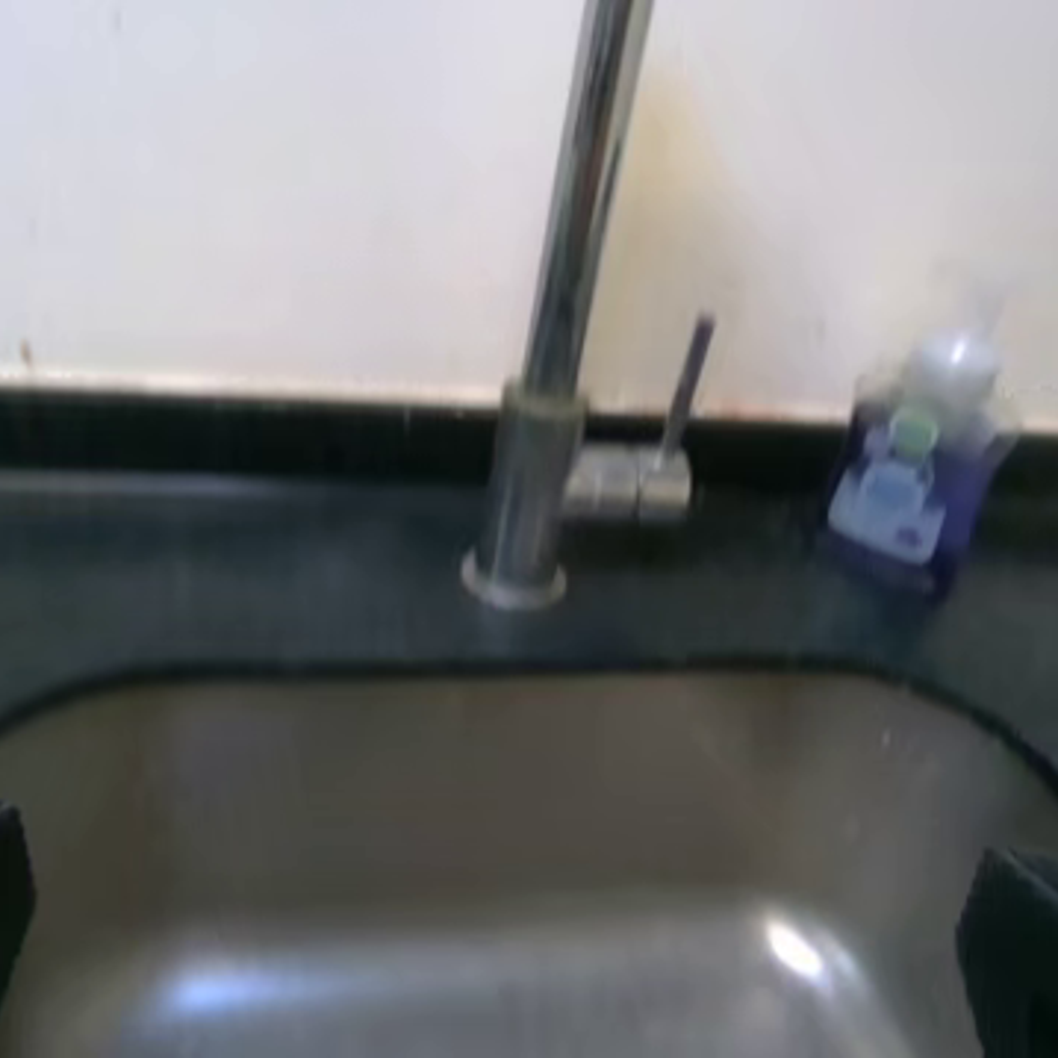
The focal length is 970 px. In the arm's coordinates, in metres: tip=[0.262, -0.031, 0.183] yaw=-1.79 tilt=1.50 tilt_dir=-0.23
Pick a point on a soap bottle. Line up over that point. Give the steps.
Soap bottle: at (918, 452)
Going straight down, the gripper lands: below the picture
Gap right in the picture ≈ 0.212 m
Gap up in the picture ≈ 0.359 m
Picture right, in the arm's axes = (cos(yaw), sin(yaw)) = (cos(-1.79), sin(-1.79)) = (-0.217, -0.976)
Picture up, in the arm's axes = (-sin(yaw), cos(yaw)) = (0.976, -0.217)
Move = gap right * picture right + gap up * picture up = 0.212 * (-0.217, -0.976) + 0.359 * (0.976, -0.217) = (0.304, -0.285) m
Target = tip + move = (0.262, -0.031) + (0.304, -0.285) = (0.566, -0.316) m
Length of the move = sqrt(0.304^2 + (-0.285)^2) = 0.417 m
Lined up before the move (within 0.02 m)? 0.417 >= 0.02, so no
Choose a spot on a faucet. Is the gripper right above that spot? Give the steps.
Faucet: at (558, 325)
Going straight down, the gripper lands: below the picture
Gap right in the picture ≈ 0.026 m
Gap up in the picture ≈ 0.308 m
Picture right, in the arm's axes = (cos(yaw), sin(yaw)) = (cos(-1.79), sin(-1.79)) = (-0.217, -0.976)
Picture up, in the arm's axes = (-sin(yaw), cos(yaw)) = (0.976, -0.217)
Move = gap right * picture right + gap up * picture up = 0.026 * (-0.217, -0.976) + 0.308 * (0.976, -0.217) = (0.295, -0.092) m
Target = tip + move = (0.262, -0.031) + (0.295, -0.092) = (0.557, -0.123) m
Length of the move = sqrt(0.295^2 + (-0.092)^2) = 0.309 m
Lined up (within 0.02 m)? 0.309 >= 0.02, so no
